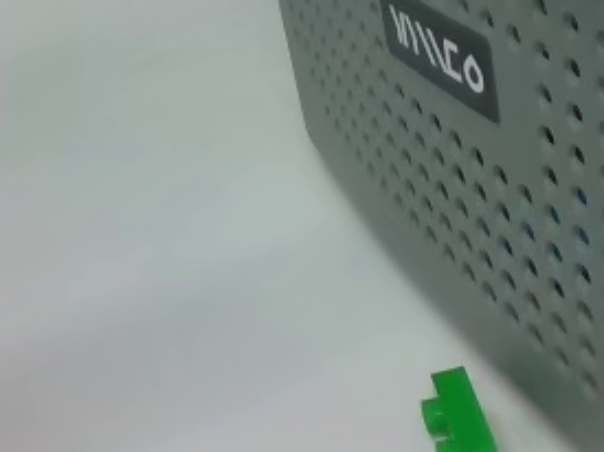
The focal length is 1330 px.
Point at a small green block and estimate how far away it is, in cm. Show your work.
Location: (466, 450)
Opposite edges: (436, 444), (486, 426)
Apparent size = √((486 - 436)² + (444 - 426)²) = 53 px
True size ≈ 1.3 cm
Depth = focal length × true size / apparent size = 1330 × 1.3 / 53 = 32.6 cm
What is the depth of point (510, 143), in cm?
29.5
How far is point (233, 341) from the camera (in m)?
0.397
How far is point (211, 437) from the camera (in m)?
0.364
